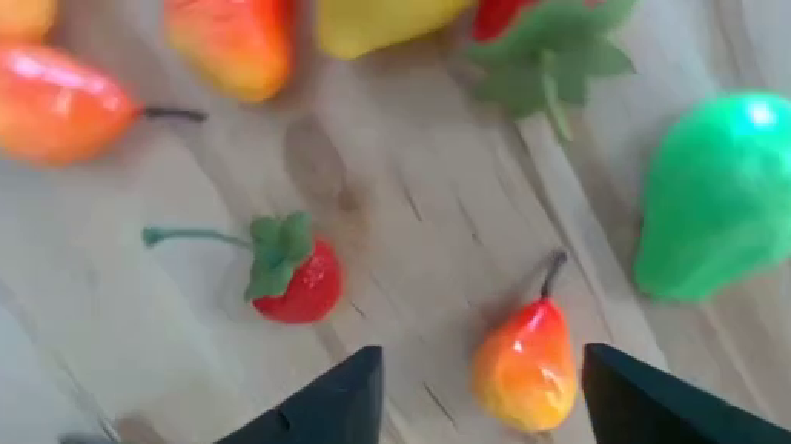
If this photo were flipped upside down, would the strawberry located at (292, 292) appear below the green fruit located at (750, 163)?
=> no
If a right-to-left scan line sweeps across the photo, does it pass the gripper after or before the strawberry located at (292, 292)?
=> before
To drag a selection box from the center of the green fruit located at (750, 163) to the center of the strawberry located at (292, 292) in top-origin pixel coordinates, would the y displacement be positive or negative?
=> positive
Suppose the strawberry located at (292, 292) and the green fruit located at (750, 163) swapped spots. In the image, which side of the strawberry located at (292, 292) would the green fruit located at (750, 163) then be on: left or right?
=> left
